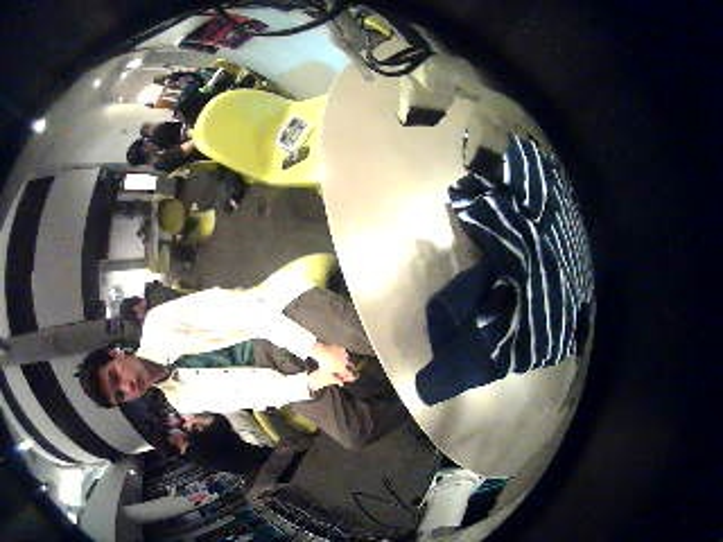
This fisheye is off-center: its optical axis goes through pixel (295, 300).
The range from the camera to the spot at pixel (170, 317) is 47 cm.
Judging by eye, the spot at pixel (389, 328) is 18 cm from the camera.
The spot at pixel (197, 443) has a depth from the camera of 80 cm.
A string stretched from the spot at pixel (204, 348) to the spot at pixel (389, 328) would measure 54 cm.
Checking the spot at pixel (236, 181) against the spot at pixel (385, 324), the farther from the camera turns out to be the spot at pixel (236, 181).
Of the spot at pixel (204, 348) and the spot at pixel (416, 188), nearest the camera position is the spot at pixel (416, 188).
